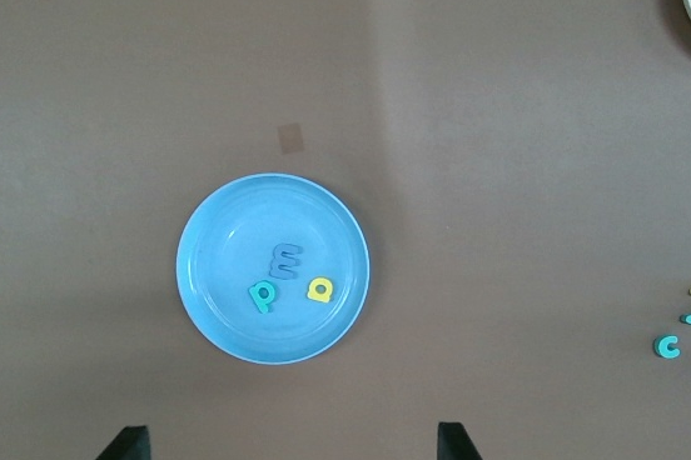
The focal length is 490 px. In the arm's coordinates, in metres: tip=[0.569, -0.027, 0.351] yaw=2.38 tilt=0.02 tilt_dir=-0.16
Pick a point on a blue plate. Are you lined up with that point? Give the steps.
Blue plate: at (274, 263)
Going straight down, the gripper lands at: (323, 276)
Offset right in the image ≈ -0.051 m
Offset up in the image ≈ 0.015 m
Image right, in the arm's axes = (cos(yaw), sin(yaw)) = (cos(2.38), sin(2.38)) = (-0.724, 0.690)
Image up, in the arm's axes = (-sin(yaw), cos(yaw)) = (-0.690, -0.724)
Move = offset right × image right + offset up × image up = -0.051 × (-0.724, 0.690) + 0.015 × (-0.690, -0.724) = (0.027, -0.046) m
Goal = tip + move = (0.569, -0.027) + (0.027, -0.046) = (0.596, -0.073) m
Distance to move = √(0.027² + (-0.046)²) = 0.053 m
Lined up (within 0.02 m)? 0.053 ≥ 0.02, so no
